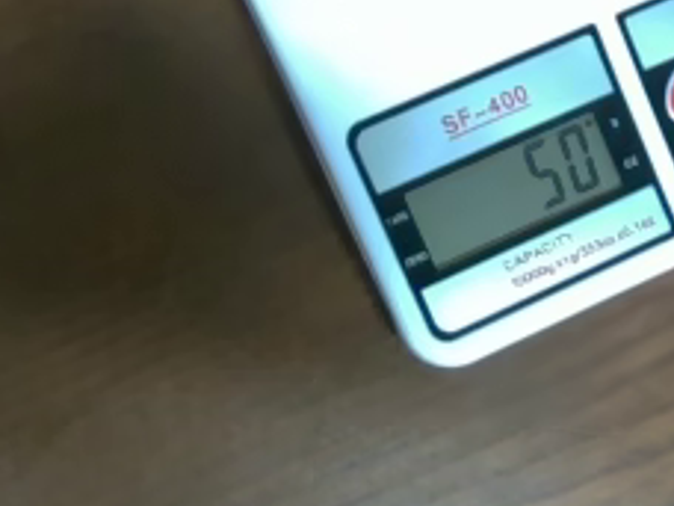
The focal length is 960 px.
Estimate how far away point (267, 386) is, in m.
0.239
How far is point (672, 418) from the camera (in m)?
0.251
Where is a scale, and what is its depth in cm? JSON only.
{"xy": [589, 39], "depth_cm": 23.2}
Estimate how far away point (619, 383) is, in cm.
25.0
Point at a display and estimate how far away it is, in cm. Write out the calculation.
Position in the image: (542, 179)
Endpoints: (422, 232), (608, 148)
Span in the image = √((608 − 422)² + (232 − 148)²) = 204 px
Physical span ≈ 5.0 cm
Depth = focal length × physical span / span in the image = 960 × 5.0 / 204 = 23.5 cm
